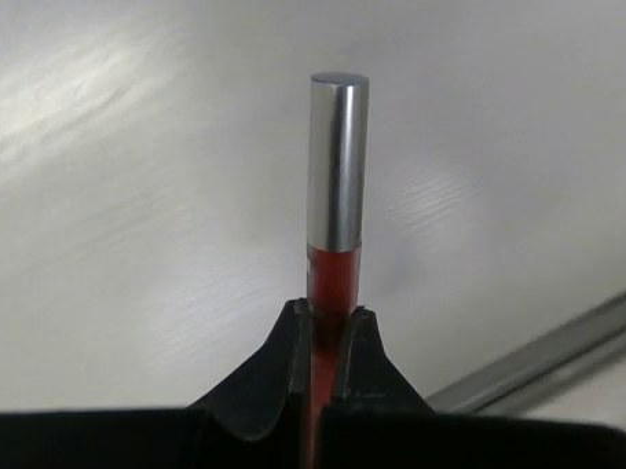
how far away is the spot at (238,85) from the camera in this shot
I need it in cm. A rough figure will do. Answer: 23 cm
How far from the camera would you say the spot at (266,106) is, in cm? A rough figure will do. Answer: 23 cm
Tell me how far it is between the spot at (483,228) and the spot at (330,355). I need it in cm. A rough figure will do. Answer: 17 cm
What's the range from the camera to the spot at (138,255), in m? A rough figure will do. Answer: 0.24 m
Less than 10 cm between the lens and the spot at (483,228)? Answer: no
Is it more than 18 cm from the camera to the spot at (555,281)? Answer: yes
